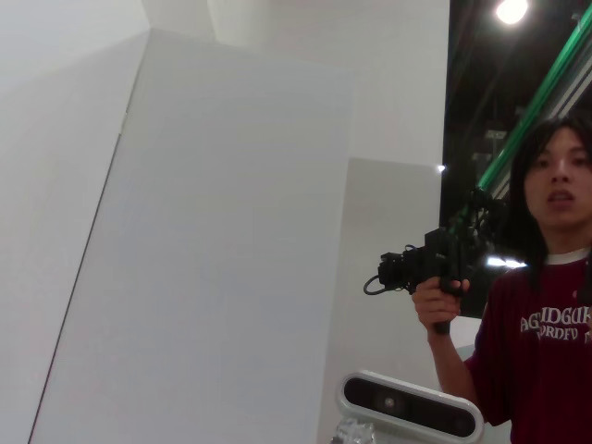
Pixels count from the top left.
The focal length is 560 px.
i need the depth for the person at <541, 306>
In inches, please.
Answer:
45.1 inches
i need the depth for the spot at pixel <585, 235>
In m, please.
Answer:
1.126 meters
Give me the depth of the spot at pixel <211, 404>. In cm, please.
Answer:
82.3 centimeters
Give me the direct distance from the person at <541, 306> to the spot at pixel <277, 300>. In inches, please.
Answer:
23.2 inches
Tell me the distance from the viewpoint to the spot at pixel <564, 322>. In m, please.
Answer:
1.100 meters
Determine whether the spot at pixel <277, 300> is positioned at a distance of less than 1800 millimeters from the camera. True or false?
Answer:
true
